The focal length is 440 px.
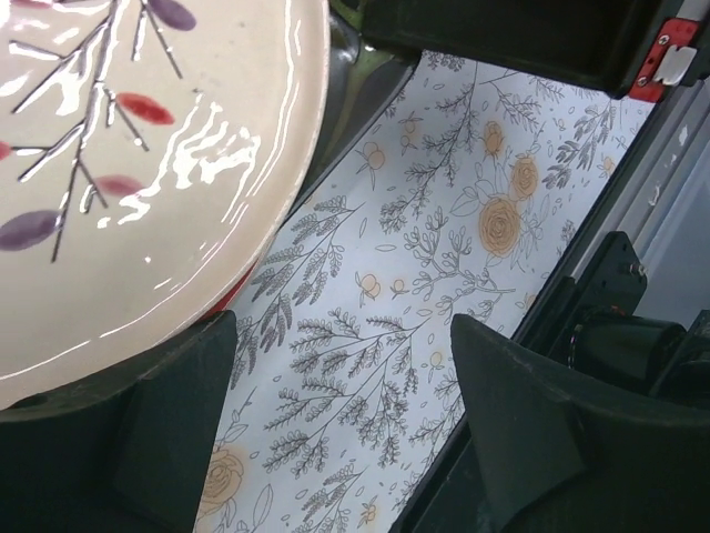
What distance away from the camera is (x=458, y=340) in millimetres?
141

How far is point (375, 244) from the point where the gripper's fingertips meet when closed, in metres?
0.09

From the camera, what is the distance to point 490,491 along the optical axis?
0.359 ft

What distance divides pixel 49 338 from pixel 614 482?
13.1 centimetres

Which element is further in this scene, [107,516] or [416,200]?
[416,200]

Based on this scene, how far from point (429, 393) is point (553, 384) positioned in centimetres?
18.5

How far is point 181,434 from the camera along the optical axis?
10.2 cm

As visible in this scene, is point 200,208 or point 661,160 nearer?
point 200,208

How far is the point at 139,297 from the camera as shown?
0.414 feet

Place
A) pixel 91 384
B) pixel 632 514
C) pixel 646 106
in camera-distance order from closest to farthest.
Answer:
pixel 632 514 < pixel 91 384 < pixel 646 106

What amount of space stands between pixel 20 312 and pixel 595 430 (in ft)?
0.43

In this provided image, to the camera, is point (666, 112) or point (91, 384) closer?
point (91, 384)

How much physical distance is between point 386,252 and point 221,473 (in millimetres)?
136

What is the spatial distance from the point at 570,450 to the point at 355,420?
17.6cm

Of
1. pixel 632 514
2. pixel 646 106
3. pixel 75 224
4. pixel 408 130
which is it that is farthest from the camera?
pixel 646 106

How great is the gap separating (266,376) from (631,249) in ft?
1.07

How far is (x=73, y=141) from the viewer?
0.369ft

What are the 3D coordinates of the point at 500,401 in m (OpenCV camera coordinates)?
(0.037, 0.031, 0.102)

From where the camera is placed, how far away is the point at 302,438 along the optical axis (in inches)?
8.65

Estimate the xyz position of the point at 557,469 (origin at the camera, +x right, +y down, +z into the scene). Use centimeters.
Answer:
(3.7, 3.5, 7.6)

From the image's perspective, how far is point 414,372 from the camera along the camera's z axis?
25.5 cm

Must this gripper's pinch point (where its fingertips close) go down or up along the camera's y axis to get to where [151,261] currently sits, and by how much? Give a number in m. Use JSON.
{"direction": "up", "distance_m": 0.021}

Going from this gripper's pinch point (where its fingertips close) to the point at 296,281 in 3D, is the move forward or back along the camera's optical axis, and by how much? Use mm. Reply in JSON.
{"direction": "forward", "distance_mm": 63}

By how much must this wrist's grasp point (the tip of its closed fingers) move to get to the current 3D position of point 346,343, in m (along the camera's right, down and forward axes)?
(0.002, 0.020, 0.080)

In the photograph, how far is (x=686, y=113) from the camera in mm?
406

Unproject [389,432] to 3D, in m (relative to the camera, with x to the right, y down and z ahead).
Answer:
(0.025, 0.093, 0.249)

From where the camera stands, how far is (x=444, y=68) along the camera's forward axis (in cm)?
25.1
